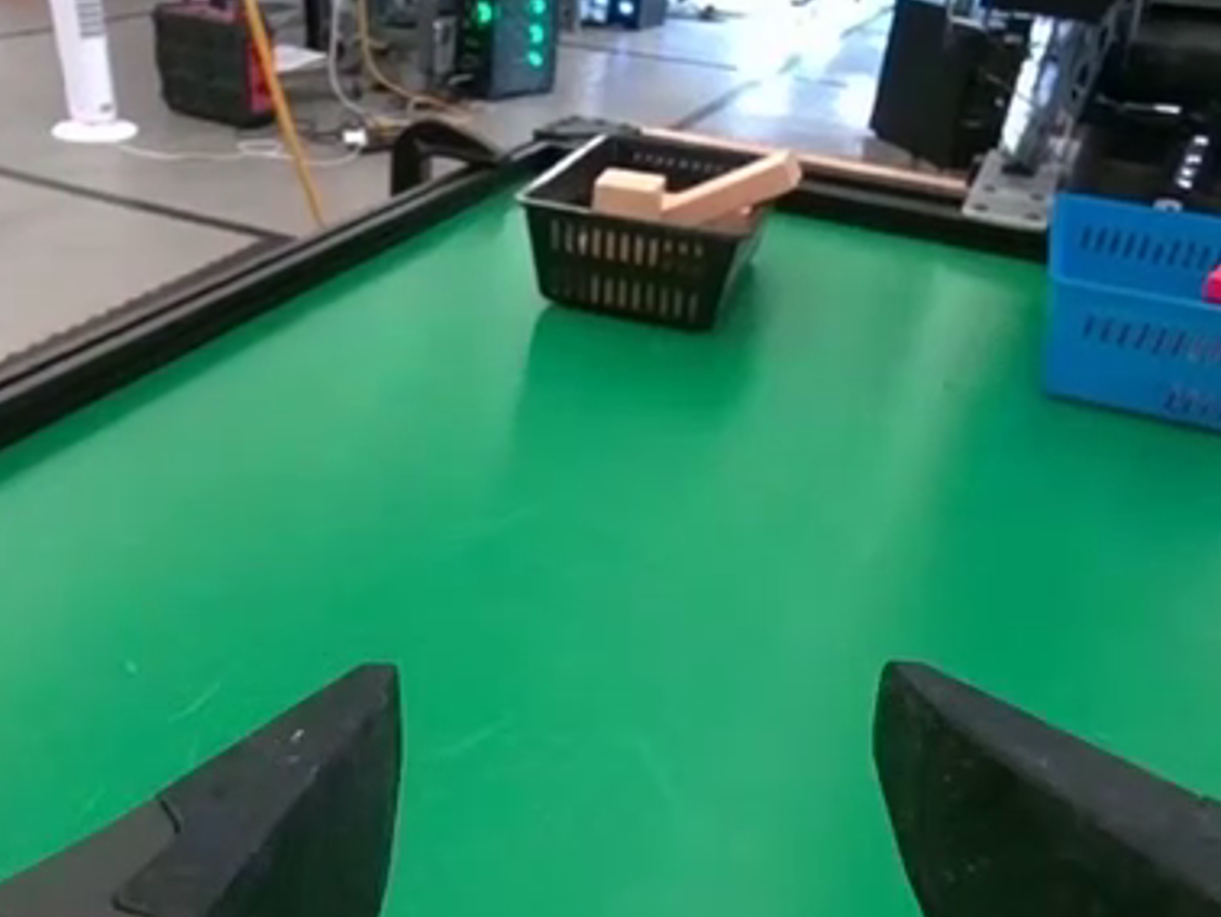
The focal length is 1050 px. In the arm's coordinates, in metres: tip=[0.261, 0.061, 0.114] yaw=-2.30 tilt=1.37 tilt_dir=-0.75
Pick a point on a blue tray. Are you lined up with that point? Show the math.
Blue tray: at (1177, 321)
Going straight down, the gripper lands: below the picture
Gap right in the picture ~ 0.257 m
Gap up in the picture ~ 0.329 m
Picture right, in the arm's axes = (cos(yaw), sin(yaw)) = (cos(-2.30), sin(-2.30)) = (-0.666, -0.746)
Picture up, in the arm's axes = (-sin(yaw), cos(yaw)) = (0.746, -0.666)
Move = gap right * picture right + gap up * picture up = 0.257 * (-0.666, -0.746) + 0.329 * (0.746, -0.666) = (0.074, -0.411) m
Target = tip + move = (0.261, 0.061) + (0.074, -0.411) = (0.335, -0.350) m
Distance to move = sqrt(0.074**2 + (-0.411)**2) = 0.418 m
Lined up (within 0.02 m)? 0.418 >= 0.02, so no
